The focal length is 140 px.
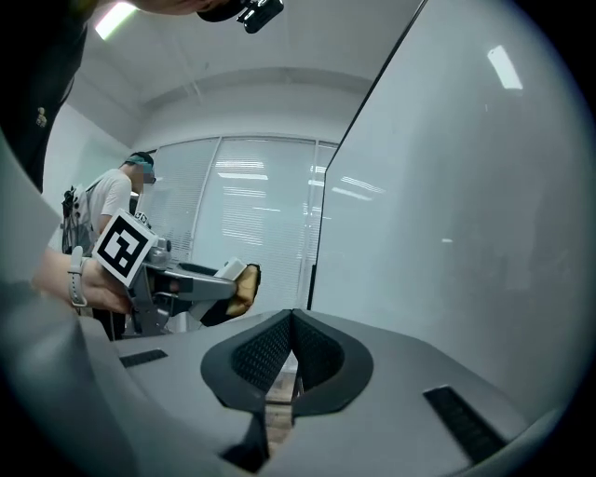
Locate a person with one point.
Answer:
[113, 210]

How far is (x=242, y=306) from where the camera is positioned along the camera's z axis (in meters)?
0.18

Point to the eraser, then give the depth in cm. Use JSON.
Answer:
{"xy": [239, 279], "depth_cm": 19.2}

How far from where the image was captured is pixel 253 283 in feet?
0.65

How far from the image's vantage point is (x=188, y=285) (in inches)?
5.63

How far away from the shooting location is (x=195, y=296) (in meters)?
0.15

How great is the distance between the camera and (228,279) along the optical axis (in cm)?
18.6

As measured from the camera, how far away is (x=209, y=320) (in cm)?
16.7

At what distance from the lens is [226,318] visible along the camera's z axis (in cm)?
17.7
